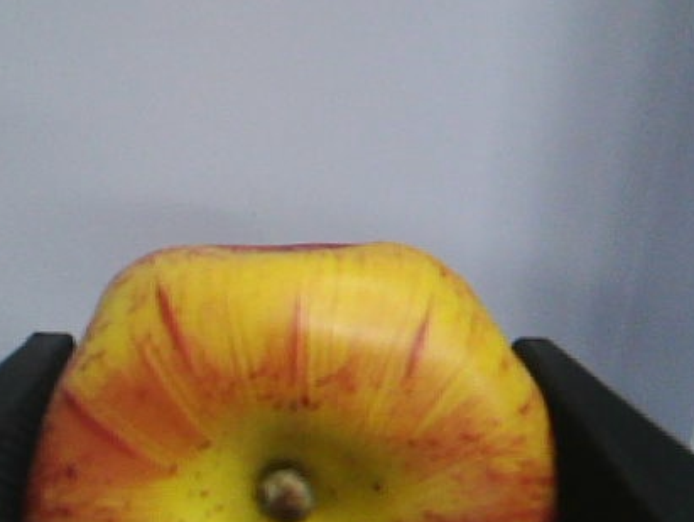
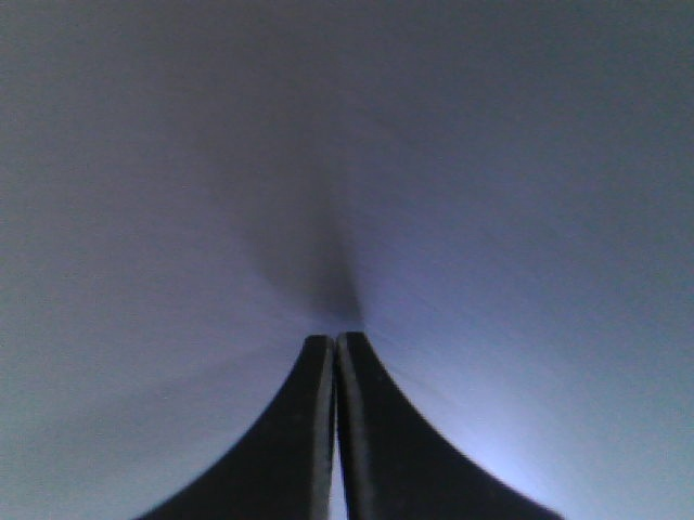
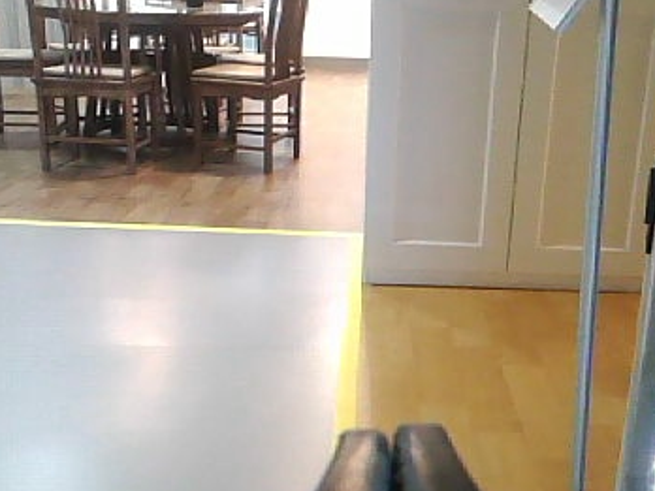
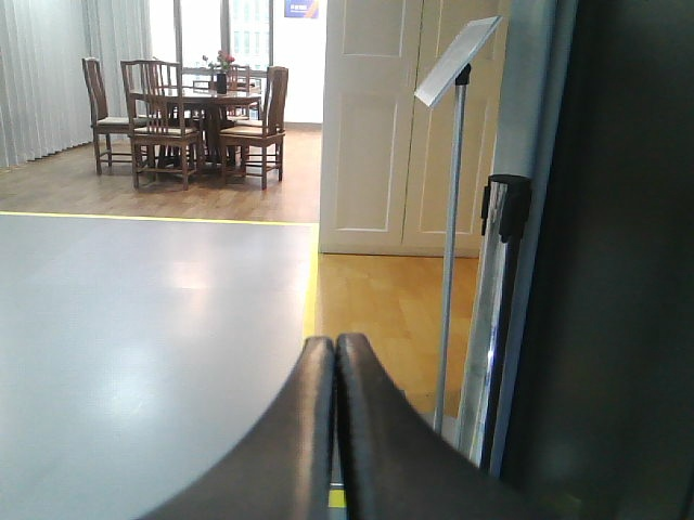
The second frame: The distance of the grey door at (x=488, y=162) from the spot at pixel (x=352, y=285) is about 3.8 cm.
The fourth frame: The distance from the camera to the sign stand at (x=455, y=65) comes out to 107.8 cm.
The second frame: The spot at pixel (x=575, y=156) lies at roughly 10.4 cm from the camera.
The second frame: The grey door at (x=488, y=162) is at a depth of 10.5 cm.
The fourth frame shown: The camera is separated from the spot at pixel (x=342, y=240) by 326.3 cm.
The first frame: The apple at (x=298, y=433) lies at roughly 9.5 cm from the camera.
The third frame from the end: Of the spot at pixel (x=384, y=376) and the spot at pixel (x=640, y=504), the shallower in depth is the spot at pixel (x=384, y=376).
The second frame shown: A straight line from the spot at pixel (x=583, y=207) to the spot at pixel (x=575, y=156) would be 1.1 cm long.
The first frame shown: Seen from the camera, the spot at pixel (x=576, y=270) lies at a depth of 18.3 cm.
